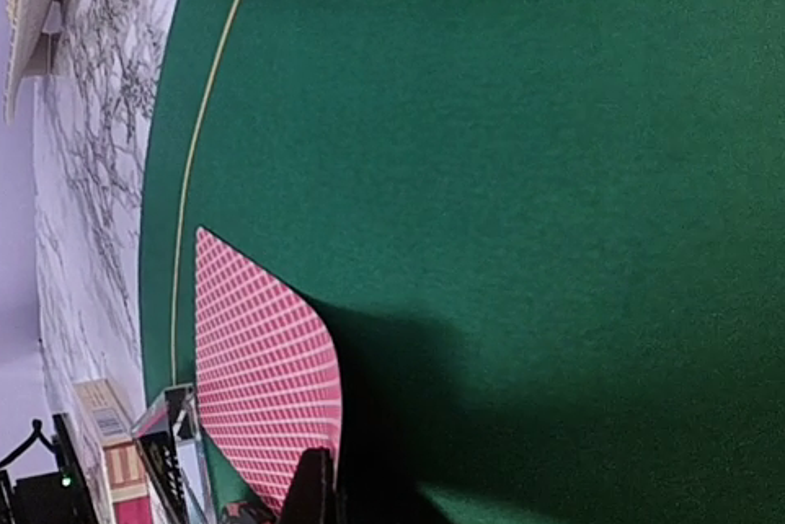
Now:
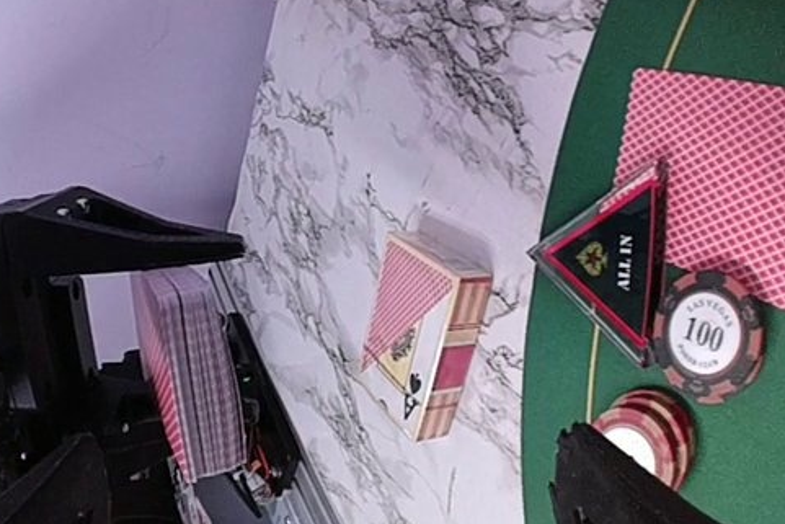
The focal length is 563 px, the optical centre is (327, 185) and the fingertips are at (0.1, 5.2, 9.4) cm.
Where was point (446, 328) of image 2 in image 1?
[109, 488]
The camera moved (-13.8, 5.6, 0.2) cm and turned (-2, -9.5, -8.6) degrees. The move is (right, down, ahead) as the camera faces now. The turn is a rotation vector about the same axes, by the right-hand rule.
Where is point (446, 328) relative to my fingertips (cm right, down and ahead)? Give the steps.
Same point in image 1: (109, 488)
Lens distortion: too large to triangulate
Depth by eye ≈ 24.4 cm
Right of the camera ≈ 5.3 cm
Down from the camera ≈ 6.4 cm
Offset = (right, down, depth) - fingertips = (5.3, 6.4, 24.4) - (0.1, 5.2, 9.4) = (5.2, 1.2, 15.0) cm
Would the fingertips close on that exact spot? no
